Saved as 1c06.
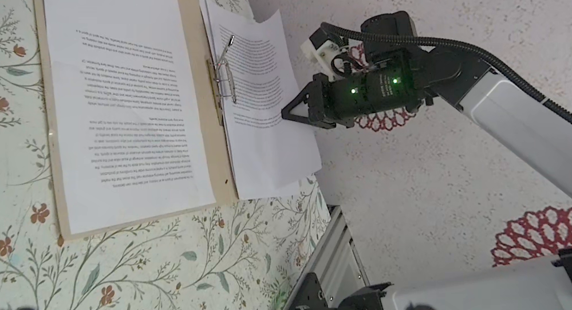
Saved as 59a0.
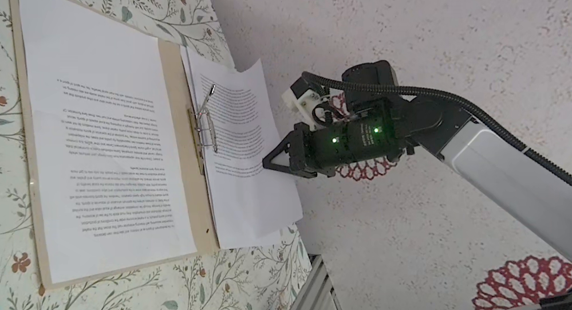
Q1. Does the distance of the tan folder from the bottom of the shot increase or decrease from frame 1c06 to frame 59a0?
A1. decrease

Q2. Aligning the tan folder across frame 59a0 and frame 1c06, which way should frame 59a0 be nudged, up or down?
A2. up

